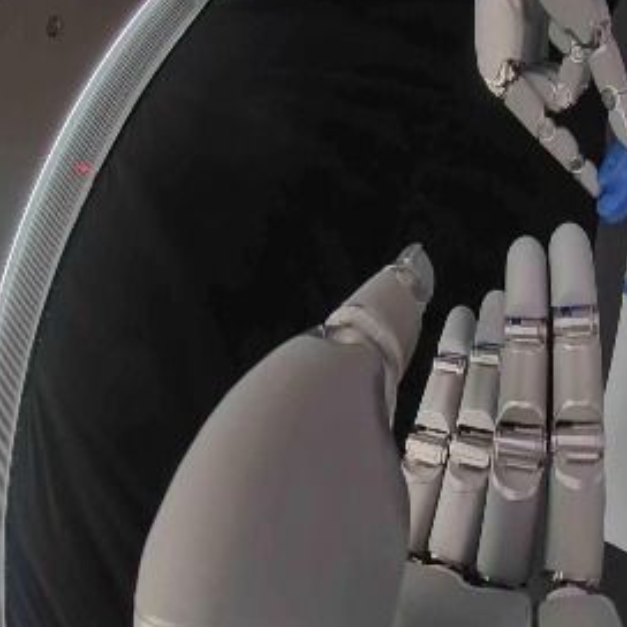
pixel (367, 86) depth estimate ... 711 mm
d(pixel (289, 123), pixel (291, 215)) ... 227 mm
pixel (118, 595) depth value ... 591 mm
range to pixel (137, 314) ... 769 mm
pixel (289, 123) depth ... 755 mm
